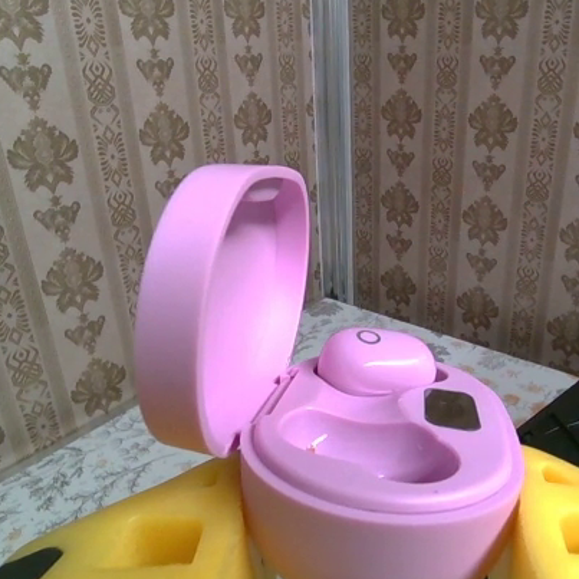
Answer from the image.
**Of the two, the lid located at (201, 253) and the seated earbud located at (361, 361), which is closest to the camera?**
the lid

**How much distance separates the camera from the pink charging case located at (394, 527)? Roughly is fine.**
6 cm

